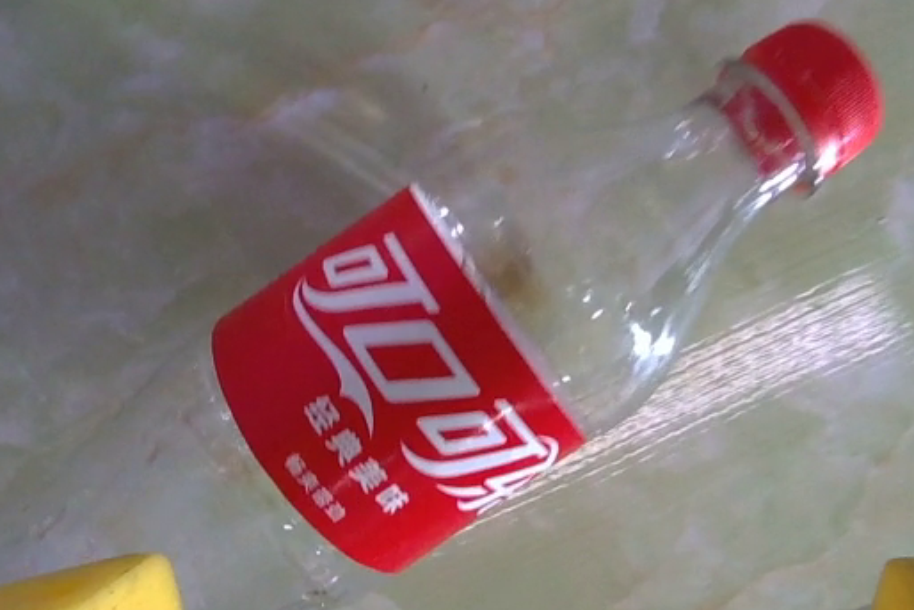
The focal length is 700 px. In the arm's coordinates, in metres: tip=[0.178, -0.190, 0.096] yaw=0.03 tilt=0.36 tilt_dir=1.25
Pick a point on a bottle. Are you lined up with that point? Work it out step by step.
Bottle: at (589, 255)
Going straight down, the gripper lands at: (505, 479)
Error right in the picture ≈ 0.026 m
Error up in the picture ≈ 0.035 m
Picture right, in the arm's axes = (cos(yaw), sin(yaw)) = (cos(0.03), sin(0.03)) = (1.000, 0.030)
Picture up, in the arm's axes = (-sin(yaw), cos(yaw)) = (-0.030, 1.000)
Move = error right * picture right + error up * picture up = 0.026 * (1.000, 0.030) + 0.035 * (-0.030, 1.000) = (0.025, 0.036) m
Goal = tip + move = (0.178, -0.190) + (0.025, 0.036) = (0.203, -0.154) m
Distance to move = sqrt(0.025^2 + 0.036^2) = 0.044 m
Lined up (within 0.02 m)? 0.044 >= 0.02, so no
